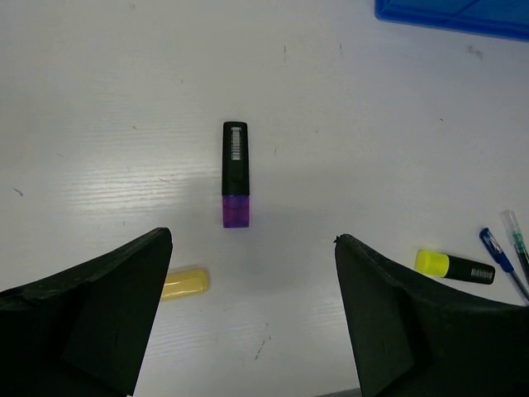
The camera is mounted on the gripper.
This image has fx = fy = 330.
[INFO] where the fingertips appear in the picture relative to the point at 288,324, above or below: above
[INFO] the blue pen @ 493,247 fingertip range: 379 mm
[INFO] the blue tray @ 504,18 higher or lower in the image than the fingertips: higher
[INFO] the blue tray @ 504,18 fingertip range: 409 mm
